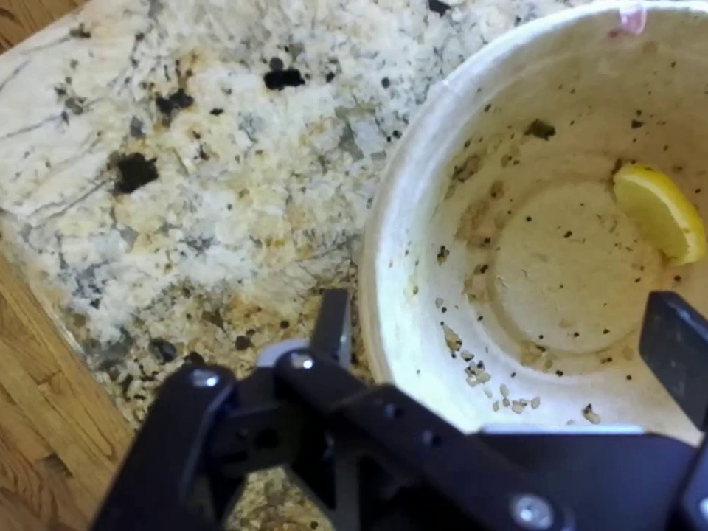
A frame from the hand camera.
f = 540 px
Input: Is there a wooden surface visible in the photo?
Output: Yes, a wooden surface is visible at the left edge.
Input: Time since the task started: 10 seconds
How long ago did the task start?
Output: 10 seconds ago.
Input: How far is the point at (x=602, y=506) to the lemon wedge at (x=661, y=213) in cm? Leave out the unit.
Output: 19.4
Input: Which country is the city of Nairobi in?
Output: Nairobi is in Kenya.
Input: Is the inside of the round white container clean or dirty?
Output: It is dirty, with dark specks and crumb-like bits stuck to it.
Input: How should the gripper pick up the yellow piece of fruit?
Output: Close the fingers gently around it so that it isn't squashed.
